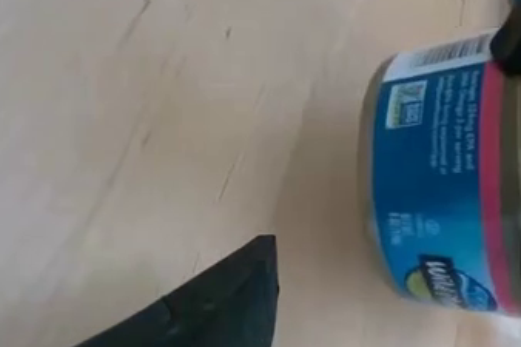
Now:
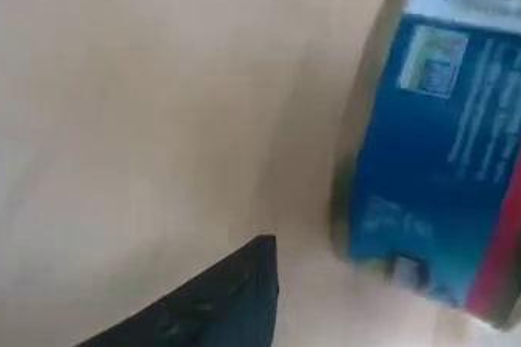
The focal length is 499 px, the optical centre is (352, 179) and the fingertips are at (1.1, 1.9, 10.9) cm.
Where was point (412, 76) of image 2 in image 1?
[394, 118]
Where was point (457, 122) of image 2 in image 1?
[430, 137]
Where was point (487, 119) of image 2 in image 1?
[451, 127]
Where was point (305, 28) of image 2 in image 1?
[310, 74]
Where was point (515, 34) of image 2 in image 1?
[458, 68]
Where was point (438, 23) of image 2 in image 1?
[405, 80]
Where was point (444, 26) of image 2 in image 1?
[409, 80]
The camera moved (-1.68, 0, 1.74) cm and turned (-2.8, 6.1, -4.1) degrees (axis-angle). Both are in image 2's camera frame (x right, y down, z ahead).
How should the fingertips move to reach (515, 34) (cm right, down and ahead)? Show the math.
In image 1: (458, 68)
Lens distortion: small
Without the rotation = (458, 68) rotated by (2.8, -6.1, 4.1) degrees = (413, 50)
Parallax in x = 413 - 515 = -102 px
Pixels from centre = 413 - 352 = 61 px
Depth = (focal length * move right - pixels from centre * move ahead) / parallax = (499 * (-1.68) - 61 * 1.74) / (-102) = (-838.32 - 106.14) / (-102) = -944.46 / (-102) = 9.3 cm
Right of the camera = (x - centre x) * depth / focal length = (515 - 352) * 9.3 / 499 = 3.0 cm
Down from the camera = (y - centre y) * depth / focal length = (34 - 179) * 9.3 / 499 = -2.7 cm
From the fingertips = (right, down, depth) - fingertips = (3.0, -2.7, 9.3) - (1.1, 1.9, 10.9) = (1.9, -4.6, -1.6) cm
Is that point where the fingertips would close? no
